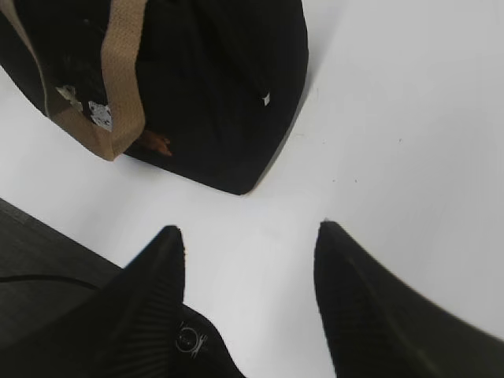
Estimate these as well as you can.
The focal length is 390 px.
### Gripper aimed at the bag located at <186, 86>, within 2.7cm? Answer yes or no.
no

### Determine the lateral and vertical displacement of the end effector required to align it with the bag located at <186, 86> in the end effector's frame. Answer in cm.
Left 3.6cm / up 2.5cm.

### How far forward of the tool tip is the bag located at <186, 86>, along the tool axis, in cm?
Approx. 13.6cm.

